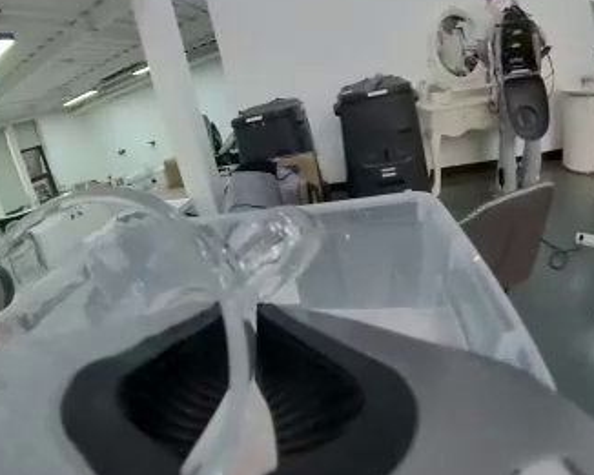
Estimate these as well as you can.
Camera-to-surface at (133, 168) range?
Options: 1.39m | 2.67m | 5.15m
5.15m
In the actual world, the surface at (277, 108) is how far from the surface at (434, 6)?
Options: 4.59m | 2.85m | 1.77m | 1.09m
1.77m
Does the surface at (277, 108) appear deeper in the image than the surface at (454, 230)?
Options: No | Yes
Yes
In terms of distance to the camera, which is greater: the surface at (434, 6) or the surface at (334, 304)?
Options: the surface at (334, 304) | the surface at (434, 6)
the surface at (434, 6)
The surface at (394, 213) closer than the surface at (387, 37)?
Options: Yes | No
Yes
